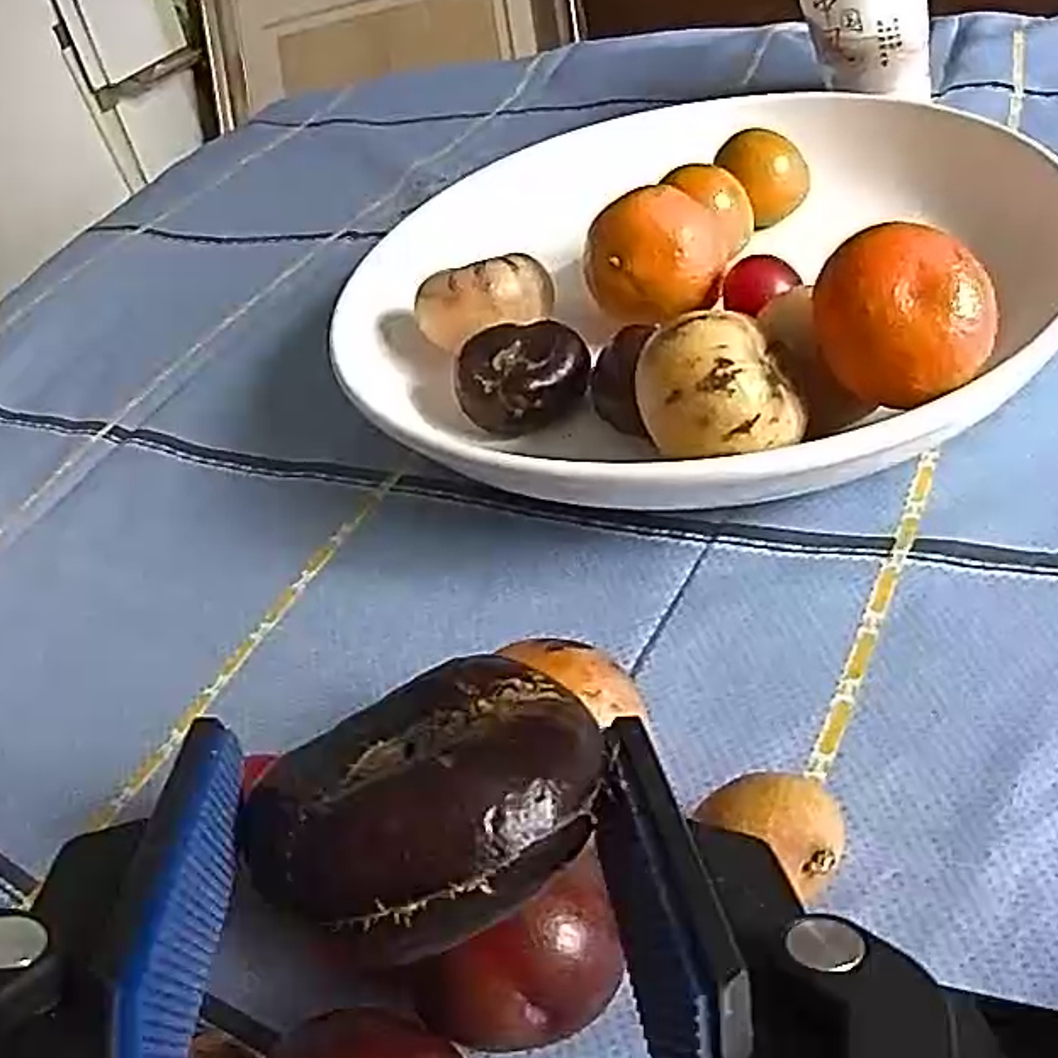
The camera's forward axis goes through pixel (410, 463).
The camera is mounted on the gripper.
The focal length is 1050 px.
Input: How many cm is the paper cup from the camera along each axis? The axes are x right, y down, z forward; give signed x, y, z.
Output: (20.2, -21.8, 41.6)
